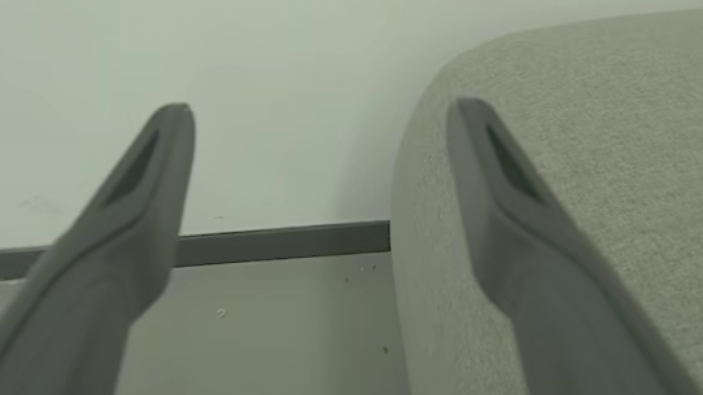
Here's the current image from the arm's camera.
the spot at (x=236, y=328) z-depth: 672 mm
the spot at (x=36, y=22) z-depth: 516 mm
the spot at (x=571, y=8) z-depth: 539 mm
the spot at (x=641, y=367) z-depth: 66 mm
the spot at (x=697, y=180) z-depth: 290 mm
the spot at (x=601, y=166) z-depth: 310 mm
